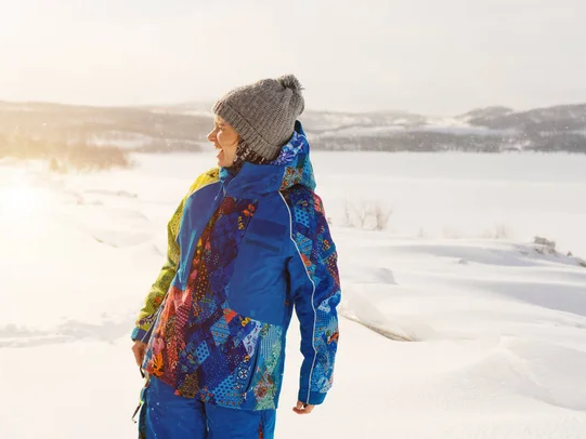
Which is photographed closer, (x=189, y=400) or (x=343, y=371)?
(x=189, y=400)

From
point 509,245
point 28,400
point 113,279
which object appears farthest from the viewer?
point 509,245

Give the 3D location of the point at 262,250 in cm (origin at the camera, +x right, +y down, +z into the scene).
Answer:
(-7, 7, 143)

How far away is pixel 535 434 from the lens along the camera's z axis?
6.85ft

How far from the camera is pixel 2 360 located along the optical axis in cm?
270

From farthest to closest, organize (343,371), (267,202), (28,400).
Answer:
1. (343,371)
2. (28,400)
3. (267,202)

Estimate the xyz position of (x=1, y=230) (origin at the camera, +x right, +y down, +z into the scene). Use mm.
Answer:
(-2603, 101, 5475)

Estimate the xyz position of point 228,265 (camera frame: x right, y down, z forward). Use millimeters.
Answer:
(-153, 108, 1438)

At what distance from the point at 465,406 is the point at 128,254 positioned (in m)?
3.46

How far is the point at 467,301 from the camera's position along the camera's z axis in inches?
175

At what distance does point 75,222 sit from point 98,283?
3.02 m

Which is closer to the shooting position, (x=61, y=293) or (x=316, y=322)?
(x=316, y=322)

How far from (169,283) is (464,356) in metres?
1.79

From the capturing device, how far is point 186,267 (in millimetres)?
1498

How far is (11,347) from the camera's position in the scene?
286 cm

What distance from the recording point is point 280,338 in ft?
4.87

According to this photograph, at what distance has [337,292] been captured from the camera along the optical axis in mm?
1486

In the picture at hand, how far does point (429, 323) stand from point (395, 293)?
2.45 ft

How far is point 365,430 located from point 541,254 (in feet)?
26.4

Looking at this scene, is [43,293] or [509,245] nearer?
[43,293]

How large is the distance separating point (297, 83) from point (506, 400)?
161 cm

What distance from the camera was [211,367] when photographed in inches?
56.5

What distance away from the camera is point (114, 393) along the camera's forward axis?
2.48 m
